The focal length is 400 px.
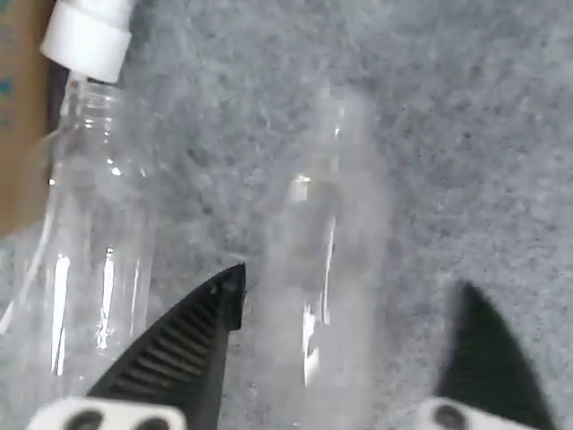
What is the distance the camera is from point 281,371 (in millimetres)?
177

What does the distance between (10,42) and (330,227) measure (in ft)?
0.40

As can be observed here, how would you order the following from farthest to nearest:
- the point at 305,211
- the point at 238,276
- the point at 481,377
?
the point at 305,211, the point at 238,276, the point at 481,377

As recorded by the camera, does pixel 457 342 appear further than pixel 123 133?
No

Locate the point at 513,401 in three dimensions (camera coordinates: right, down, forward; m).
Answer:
(0.042, 0.036, 0.078)

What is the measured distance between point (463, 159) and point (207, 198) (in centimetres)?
10.0

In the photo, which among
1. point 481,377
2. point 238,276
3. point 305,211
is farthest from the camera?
point 305,211

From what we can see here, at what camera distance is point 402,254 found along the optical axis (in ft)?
0.55

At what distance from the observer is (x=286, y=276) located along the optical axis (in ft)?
0.54

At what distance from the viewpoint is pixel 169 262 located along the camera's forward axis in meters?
0.16

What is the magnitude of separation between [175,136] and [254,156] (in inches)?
1.15

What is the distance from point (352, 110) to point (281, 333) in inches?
3.77

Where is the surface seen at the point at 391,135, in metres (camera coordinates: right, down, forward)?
(0.037, -0.030, 0.153)

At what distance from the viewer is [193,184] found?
0.500 feet

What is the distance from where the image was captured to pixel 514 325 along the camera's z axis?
7.09 inches

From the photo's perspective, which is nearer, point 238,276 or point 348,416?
point 238,276

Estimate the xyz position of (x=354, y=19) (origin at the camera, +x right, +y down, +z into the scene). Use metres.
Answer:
(0.021, -0.069, 0.142)

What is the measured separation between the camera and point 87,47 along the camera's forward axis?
12.8cm

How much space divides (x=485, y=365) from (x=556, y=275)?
0.366ft

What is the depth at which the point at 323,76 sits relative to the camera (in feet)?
0.48

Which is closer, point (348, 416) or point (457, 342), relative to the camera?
point (457, 342)

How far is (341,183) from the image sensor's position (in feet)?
0.51

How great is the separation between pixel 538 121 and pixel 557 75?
0.058 ft
